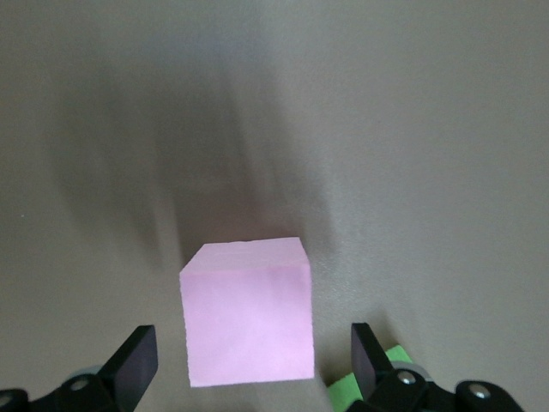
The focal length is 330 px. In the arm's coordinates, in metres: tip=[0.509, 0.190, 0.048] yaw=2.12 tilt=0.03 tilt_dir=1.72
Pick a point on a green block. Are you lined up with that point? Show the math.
Green block: at (344, 392)
Where the gripper would land: (254, 328)
Gap right in the image ≈ 0.056 m
Gap up in the image ≈ -0.069 m
Image right, in the arm's axes = (cos(yaw), sin(yaw)) = (cos(2.12), sin(2.12)) = (-0.522, 0.853)
Image up, in the arm's axes = (-sin(yaw), cos(yaw)) = (-0.853, -0.522)
Move = gap right × image right + gap up × image up = 0.056 × (-0.522, 0.853) + (-0.069) × (-0.853, -0.522) = (0.030, 0.084) m
Goal = tip + move = (0.509, 0.190) + (0.030, 0.084) = (0.539, 0.274) m
Length of the move = √(0.030² + 0.084²) = 0.089 m
Lined up (within 0.02 m)? 0.089 ≥ 0.02, so no
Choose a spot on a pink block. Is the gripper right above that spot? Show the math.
Pink block: at (244, 289)
Where the gripper would land: (254, 328)
Gap right in the image ≈ -0.004 m
Gap up in the image ≈ 0.025 m
Image right, in the arm's axes = (cos(yaw), sin(yaw)) = (cos(2.12), sin(2.12)) = (-0.522, 0.853)
Image up, in the arm's axes = (-sin(yaw), cos(yaw)) = (-0.853, -0.522)
Move = gap right × image right + gap up × image up = -0.004 × (-0.522, 0.853) + 0.025 × (-0.853, -0.522) = (-0.019, -0.016) m
Goal = tip + move = (0.509, 0.190) + (-0.019, -0.016) = (0.490, 0.174) m
Length of the move = √((-0.019)² + (-0.016)²) = 0.025 m
Lined up (within 0.02 m)? 0.025 ≥ 0.02, so no
